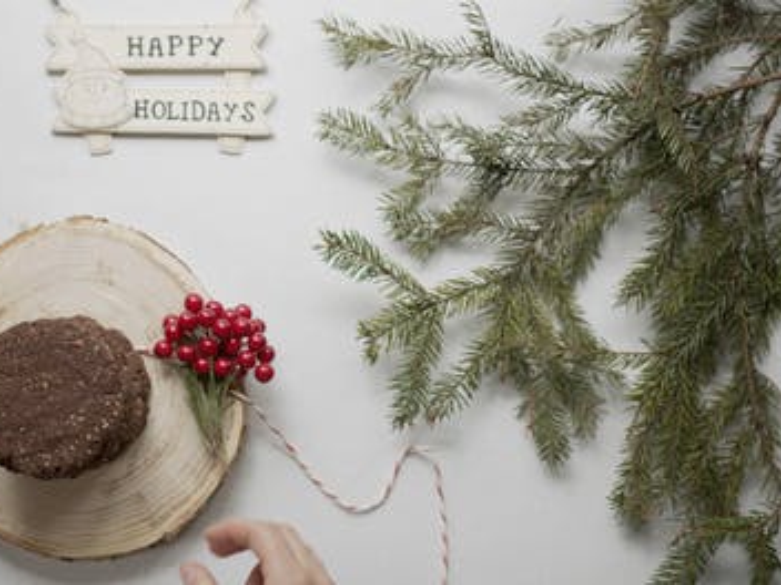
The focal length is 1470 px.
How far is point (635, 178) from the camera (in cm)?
70.6
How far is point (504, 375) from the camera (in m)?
0.718
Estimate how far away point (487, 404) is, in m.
0.735
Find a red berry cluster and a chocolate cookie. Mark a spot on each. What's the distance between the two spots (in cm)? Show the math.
Red berry cluster: pixel (216, 340), depth ≈ 71.9 cm
Chocolate cookie: pixel (56, 397), depth ≈ 68.9 cm
Gap across the image ≈ 7.8 cm
Depth gap = 71.9 - 68.9 = 3.0 cm
Distance = √(gap across the image² + depth gap²) = √(7.8² + 3.0²) = 8.4 cm
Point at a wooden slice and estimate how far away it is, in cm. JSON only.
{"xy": [116, 302], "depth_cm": 73.6}
